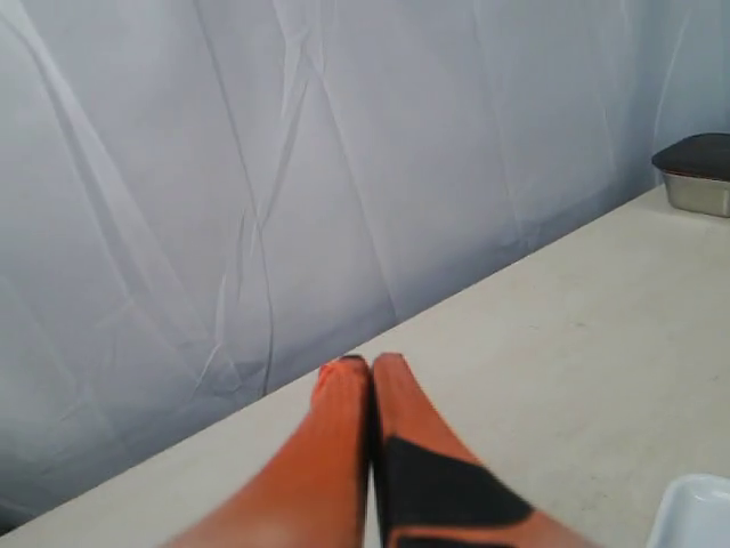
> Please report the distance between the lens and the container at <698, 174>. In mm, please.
roughly 766 millimeters
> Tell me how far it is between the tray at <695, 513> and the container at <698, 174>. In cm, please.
roughly 51.4 centimeters
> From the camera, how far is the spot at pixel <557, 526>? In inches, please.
roughly 2.5 inches
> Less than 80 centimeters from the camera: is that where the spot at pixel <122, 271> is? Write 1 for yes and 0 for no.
1
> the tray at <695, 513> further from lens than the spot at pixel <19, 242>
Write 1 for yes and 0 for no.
0
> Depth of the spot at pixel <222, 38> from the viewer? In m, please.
roughly 0.634 meters
